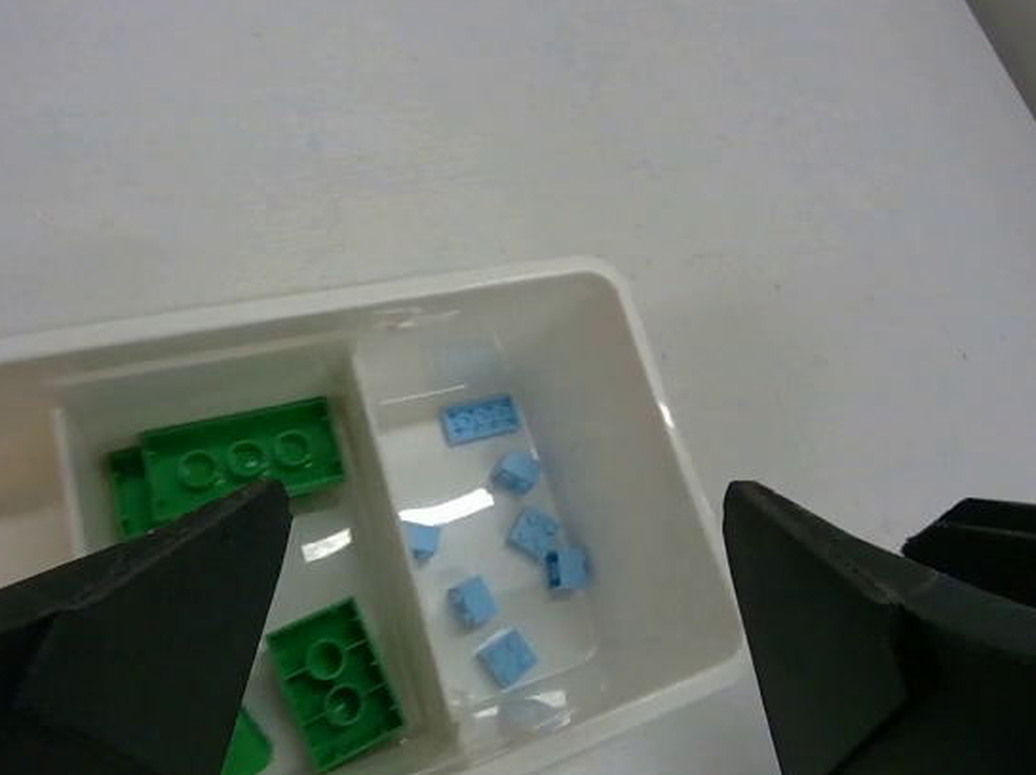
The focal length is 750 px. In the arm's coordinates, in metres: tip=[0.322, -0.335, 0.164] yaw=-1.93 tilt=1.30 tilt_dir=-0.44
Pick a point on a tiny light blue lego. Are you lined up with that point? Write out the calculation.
Tiny light blue lego: pixel (470, 597)
Spot straight below the gripper: (428, 591)
Gap right in the image ~ 0.022 m
Gap up in the image ~ 0.005 m
Image right, in the arm's axes = (cos(yaw), sin(yaw)) = (cos(-1.93), sin(-1.93)) = (-0.352, -0.936)
Image up, in the arm's axes = (-sin(yaw), cos(yaw)) = (0.936, -0.352)
Move = gap right * image right + gap up * image up = 0.022 * (-0.352, -0.936) + 0.005 * (0.936, -0.352) = (-0.003, -0.022) m
Goal = tip + move = (0.322, -0.335) + (-0.003, -0.022) = (0.319, -0.357) m
Distance to move = sqrt((-0.003)**2 + (-0.022)**2) = 0.022 m
Lined up (within 0.02 m)? 0.022 >= 0.02, so no
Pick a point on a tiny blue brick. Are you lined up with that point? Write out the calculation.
Tiny blue brick: pixel (474, 420)
Spot straight below the gripper: (428, 591)
Gap right in the image ~ 0.021 m
Gap up in the image ~ 0.078 m
Image right, in the arm's axes = (cos(yaw), sin(yaw)) = (cos(-1.93), sin(-1.93)) = (-0.352, -0.936)
Image up, in the arm's axes = (-sin(yaw), cos(yaw)) = (0.936, -0.352)
Move = gap right * image right + gap up * image up = 0.021 * (-0.352, -0.936) + 0.078 * (0.936, -0.352) = (0.066, -0.047) m
Goal = tip + move = (0.322, -0.335) + (0.066, -0.047) = (0.388, -0.382) m
Distance to move = sqrt(0.066**2 + (-0.047)**2) = 0.081 m
Lined up (within 0.02 m)? 0.081 >= 0.02, so no
